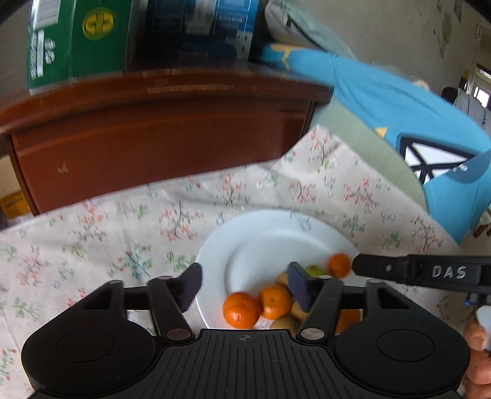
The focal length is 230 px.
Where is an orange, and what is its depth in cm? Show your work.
Pixel: (241, 306)
Edge pixels: (222, 310), (260, 310)
Size in the image = 260 - 222 = 38 px
Physical size ≈ 3.2 cm
Distance = focal length × physical size / size in the image = 230 × 3.2 / 38 = 19.4 cm
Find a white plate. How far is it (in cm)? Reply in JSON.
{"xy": [253, 248], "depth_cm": 26.2}
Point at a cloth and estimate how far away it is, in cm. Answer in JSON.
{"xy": [133, 236], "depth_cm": 24.6}
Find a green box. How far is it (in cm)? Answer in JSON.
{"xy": [98, 42], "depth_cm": 13.5}
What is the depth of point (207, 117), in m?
0.272
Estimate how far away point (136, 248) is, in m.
0.235
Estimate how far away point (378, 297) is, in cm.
7.7
